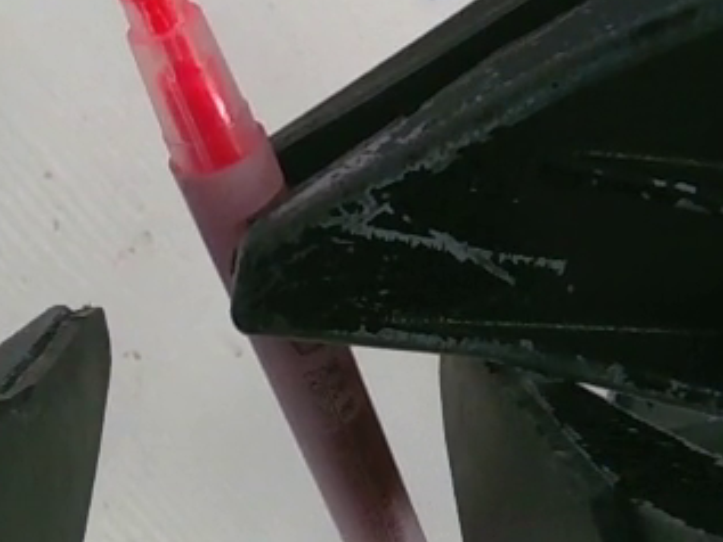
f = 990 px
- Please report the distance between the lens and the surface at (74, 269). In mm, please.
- 301 millimetres from the camera.
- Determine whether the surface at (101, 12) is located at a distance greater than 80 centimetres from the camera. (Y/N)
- N.
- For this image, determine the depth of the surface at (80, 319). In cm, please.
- It's 13.5 centimetres away.
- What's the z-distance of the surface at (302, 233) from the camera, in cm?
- Close to 10.5 centimetres.
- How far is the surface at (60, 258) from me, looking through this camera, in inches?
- Around 11.8 inches.
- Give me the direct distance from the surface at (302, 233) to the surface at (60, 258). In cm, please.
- Looks like 21.3 centimetres.
